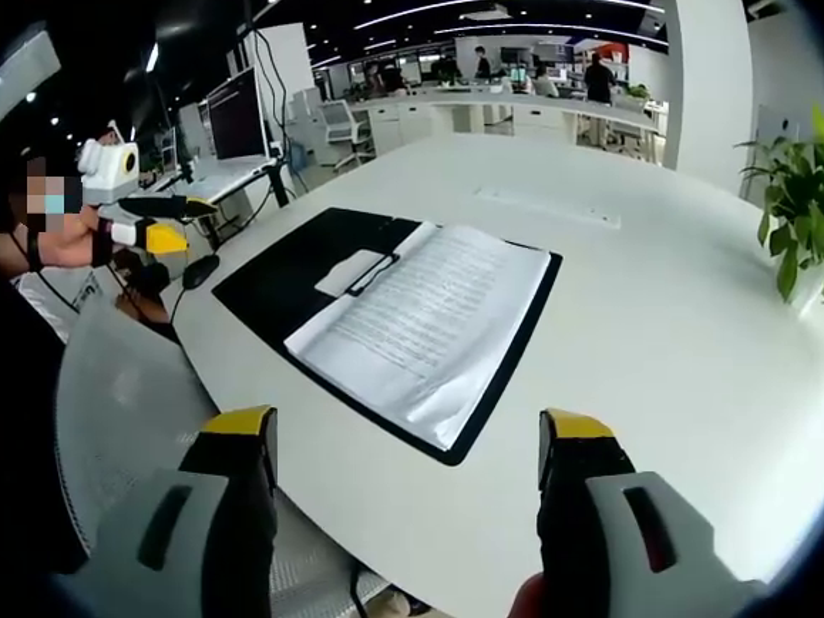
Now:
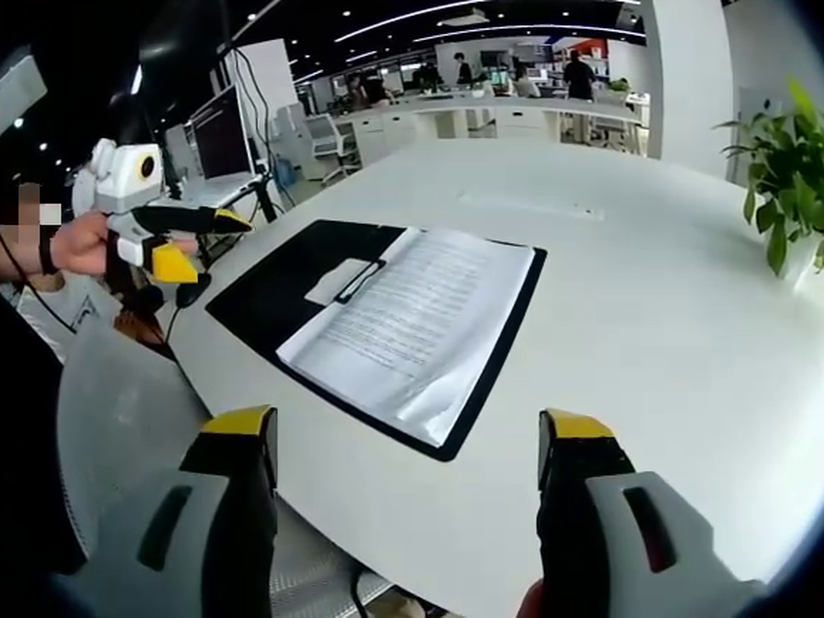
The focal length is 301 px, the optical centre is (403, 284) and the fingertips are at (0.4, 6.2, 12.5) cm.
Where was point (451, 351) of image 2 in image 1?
[464, 353]
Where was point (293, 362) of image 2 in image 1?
[302, 354]
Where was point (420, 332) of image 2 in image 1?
[433, 332]
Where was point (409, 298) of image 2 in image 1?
[422, 295]
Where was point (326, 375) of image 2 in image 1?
[335, 370]
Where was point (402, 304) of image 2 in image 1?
[415, 301]
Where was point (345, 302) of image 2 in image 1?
[356, 295]
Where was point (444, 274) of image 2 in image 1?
[460, 273]
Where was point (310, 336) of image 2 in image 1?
[320, 329]
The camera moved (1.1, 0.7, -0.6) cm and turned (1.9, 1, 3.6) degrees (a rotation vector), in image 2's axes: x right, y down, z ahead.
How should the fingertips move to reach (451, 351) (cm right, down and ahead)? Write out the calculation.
Match in image 1: (464, 353)
Lens distortion: too large to triangulate
Estimated depth ≈ 28.1 cm
Right of the camera ≈ 4.6 cm
Down from the camera ≈ 6.4 cm
Offset = (right, down, depth) - fingertips = (4.6, 6.4, 28.1) - (0.4, 6.2, 12.5) = (4.2, 0.2, 15.6) cm
Would the fingertips close on that exact spot? no
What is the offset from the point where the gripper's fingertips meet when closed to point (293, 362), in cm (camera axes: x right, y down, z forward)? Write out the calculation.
Match in image 1: (302, 354)
Lens distortion: too large to triangulate
Estimated depth ≈ 30.7 cm
Right of the camera ≈ -12.1 cm
Down from the camera ≈ 8.5 cm
Offset = (right, down, depth) - fingertips = (-12.1, 8.5, 30.7) - (0.4, 6.2, 12.5) = (-12.5, 2.3, 18.2) cm
Would the fingertips close on that exact spot? no
